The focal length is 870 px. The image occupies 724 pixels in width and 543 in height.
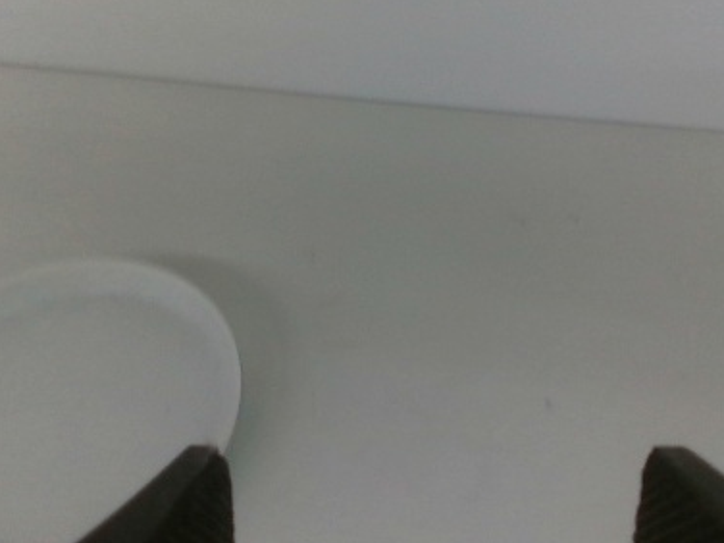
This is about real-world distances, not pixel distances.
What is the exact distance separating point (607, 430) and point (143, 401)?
0.800 feet

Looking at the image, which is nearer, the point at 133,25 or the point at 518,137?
the point at 518,137

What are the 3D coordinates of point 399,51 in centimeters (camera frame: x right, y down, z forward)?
(2.5, -14.4, 57.1)

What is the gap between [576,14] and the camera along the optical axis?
52.1 cm

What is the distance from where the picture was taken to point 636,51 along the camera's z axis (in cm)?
53.2

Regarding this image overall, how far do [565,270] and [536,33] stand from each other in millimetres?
150

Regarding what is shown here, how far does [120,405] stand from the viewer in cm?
46.9

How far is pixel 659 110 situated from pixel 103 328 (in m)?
0.372

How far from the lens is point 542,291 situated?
0.496m

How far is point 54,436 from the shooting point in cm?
46.2

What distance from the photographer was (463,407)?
457 mm

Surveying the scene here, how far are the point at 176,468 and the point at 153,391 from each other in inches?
14.84

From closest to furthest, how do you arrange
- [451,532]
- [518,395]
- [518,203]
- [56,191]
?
[451,532], [518,395], [518,203], [56,191]

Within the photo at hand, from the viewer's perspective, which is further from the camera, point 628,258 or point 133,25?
point 133,25

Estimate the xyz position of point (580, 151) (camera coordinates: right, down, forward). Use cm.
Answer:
(14.1, -7.8, 56.0)

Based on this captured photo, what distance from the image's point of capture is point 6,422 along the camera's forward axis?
0.470m

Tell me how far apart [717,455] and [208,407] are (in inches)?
10.22

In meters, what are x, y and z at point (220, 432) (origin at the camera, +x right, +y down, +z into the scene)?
(-0.073, 0.083, 0.449)

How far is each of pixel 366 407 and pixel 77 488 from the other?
5.97 inches

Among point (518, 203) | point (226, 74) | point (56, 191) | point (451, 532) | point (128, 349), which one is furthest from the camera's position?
point (226, 74)

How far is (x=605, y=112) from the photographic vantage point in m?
0.572

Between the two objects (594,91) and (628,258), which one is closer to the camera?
(628,258)

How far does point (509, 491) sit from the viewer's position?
426mm
